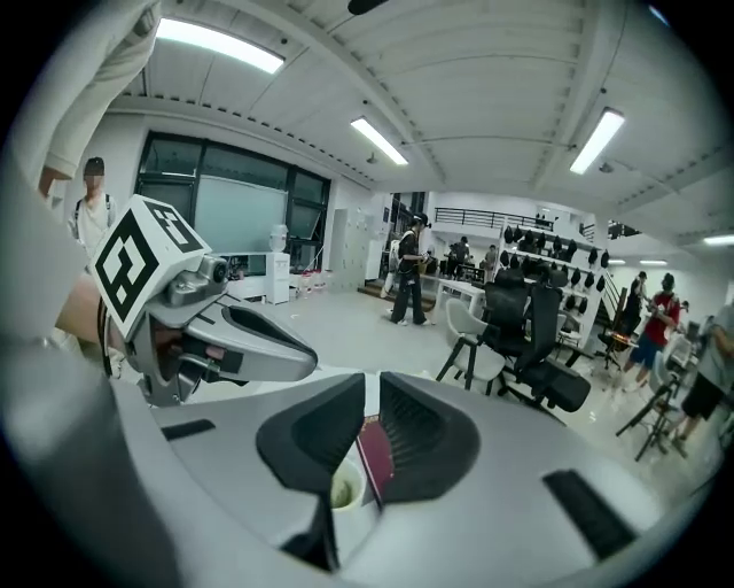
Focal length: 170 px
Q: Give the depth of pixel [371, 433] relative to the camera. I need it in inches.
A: 10 inches
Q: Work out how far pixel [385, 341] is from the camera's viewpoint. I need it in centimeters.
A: 213 centimeters
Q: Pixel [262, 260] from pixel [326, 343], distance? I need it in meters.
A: 2.42 meters
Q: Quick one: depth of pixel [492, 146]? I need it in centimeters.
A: 177 centimeters
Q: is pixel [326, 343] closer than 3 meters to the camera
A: yes
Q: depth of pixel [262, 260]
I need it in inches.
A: 122 inches
